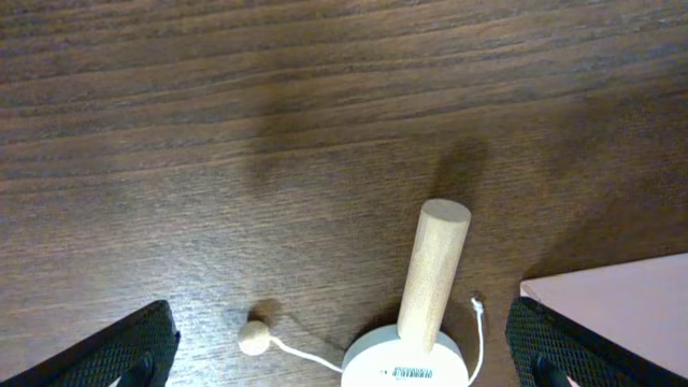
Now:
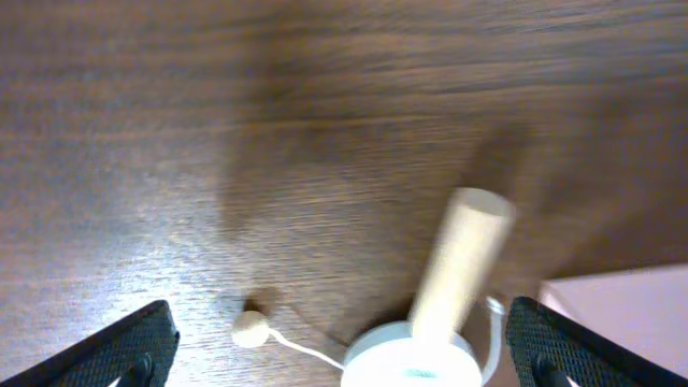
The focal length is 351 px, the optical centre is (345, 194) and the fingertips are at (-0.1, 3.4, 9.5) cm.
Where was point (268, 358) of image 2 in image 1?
[273, 366]
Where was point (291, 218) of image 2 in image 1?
[283, 236]
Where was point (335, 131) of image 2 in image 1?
[313, 158]
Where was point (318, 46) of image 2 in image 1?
[293, 89]
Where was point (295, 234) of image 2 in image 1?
[287, 250]
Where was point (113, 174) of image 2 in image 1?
[130, 207]
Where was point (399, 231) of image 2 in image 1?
[379, 242]
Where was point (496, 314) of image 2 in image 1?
[478, 313]
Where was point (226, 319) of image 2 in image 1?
[233, 330]
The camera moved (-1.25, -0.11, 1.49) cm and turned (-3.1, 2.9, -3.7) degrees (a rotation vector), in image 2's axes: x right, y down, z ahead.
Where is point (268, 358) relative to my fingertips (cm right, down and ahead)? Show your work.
Match in image 1: (273, 366)
Lens distortion: small
Without the rotation = (273, 366) rotated by (3.1, -2.9, 3.7) degrees = (246, 340)
Parallax in x = 246 - 268 = -22 px
Pixels from centre = 246 - 345 = -99 px
Depth = (focal length * move right - pixels from centre * move ahead) / parallax = (351 * (-1.25) - (-99) * 1.49) / (-22) = (-438.75 - (-147.51)) / (-22) = -291.24 / (-22) = 13.2 cm
Right of the camera = (x - centre x) * depth / focal length = (268 - 345) * 13.2 / 351 = -2.9 cm
Down from the camera = (y - centre y) * depth / focal length = (358 - 194) * 13.2 / 351 = 6.2 cm
Offset = (right, down, depth) - fingertips = (-2.9, 6.2, 13.2) - (-0.1, 3.4, 9.5) = (-2.8, 2.8, 3.7) cm
Would the fingertips close on that exact spot? no
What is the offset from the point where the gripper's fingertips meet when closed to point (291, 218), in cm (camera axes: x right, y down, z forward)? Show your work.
Match in image 1: (283, 236)
Lens distortion: small
Without the rotation = (283, 236) rotated by (3.1, -2.9, 3.7) degrees = (263, 213)
Parallax in x = 263 - 291 = -28 px
Pixels from centre = 263 - 345 = -82 px
Depth = (focal length * move right - pixels from centre * move ahead) / parallax = (351 * (-1.25) - (-82) * 1.49) / (-28) = (-438.75 - (-122.18)) / (-28) = -316.57 / (-28) = 11.3 cm
Right of the camera = (x - centre x) * depth / focal length = (291 - 345) * 11.3 / 351 = -1.7 cm
Down from the camera = (y - centre y) * depth / focal length = (218 - 194) * 11.3 / 351 = 0.8 cm
Offset = (right, down, depth) - fingertips = (-1.7, 0.8, 11.3) - (-0.1, 3.4, 9.5) = (-1.6, -2.6, 1.8) cm
Would the fingertips close on that exact spot? no
